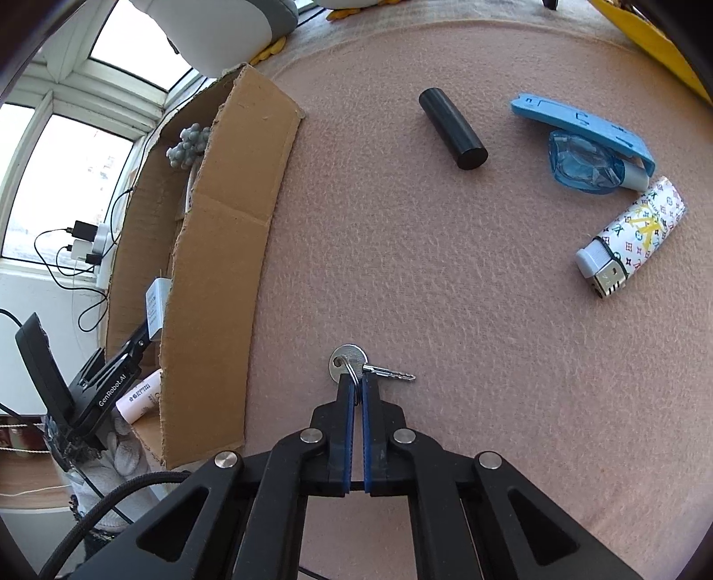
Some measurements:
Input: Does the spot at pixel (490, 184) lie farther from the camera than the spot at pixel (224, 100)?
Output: no
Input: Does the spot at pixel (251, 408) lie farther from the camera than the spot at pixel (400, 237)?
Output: yes
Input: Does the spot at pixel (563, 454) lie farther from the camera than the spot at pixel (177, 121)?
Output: no
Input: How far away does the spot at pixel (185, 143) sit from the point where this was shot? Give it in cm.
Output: Approximately 15.9 centimetres.
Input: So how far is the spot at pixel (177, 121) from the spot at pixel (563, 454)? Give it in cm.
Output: ~36.6 centimetres
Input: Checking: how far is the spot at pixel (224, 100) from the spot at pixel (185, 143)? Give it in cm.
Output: Straight line: 4.7 centimetres.
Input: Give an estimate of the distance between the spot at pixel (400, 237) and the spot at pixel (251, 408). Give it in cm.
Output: Close to 14.0 centimetres.
